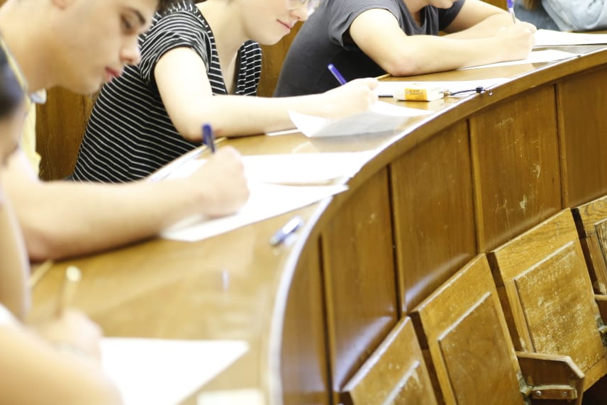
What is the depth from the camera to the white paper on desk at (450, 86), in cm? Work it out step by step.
Opposite edges: (378, 86), (499, 84)
Actual span across the view ≈ 27.2 cm
Apparent span = sqrt((499 - 378)^2 + (86 - 84)^2) = 121 px
Focal length ≈ 2300 px
Distance = focal length * actual span / apparent span = 2300 * 27.2 / 121 = 517.0 cm
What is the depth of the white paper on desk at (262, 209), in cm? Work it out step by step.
Opposite edges: (167, 239), (337, 185)
Actual span across the view ≈ 33.5 cm
Apparent span = sqrt((337 - 167)^2 + (239 - 185)^2) = 178 px
Distance = focal length * actual span / apparent span = 2300 * 33.5 / 178 = 432.9 cm
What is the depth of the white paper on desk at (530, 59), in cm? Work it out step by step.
Opposite edges: (461, 68), (577, 55)
Actual span across the view ≈ 27.7 cm
Apparent span = sqrt((577 - 461)^2 + (68 - 55)^2) = 117 px
Distance = focal length * actual span / apparent span = 2300 * 27.7 / 117 = 544.5 cm
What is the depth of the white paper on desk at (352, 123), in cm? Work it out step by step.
Opposite edges: (295, 127), (427, 112)
Actual span across the view ≈ 27.5 cm
Apparent span = sqrt((427 - 295)^2 + (127 - 112)^2) = 133 px
Distance = focal length * actual span / apparent span = 2300 * 27.5 / 133 = 475.6 cm
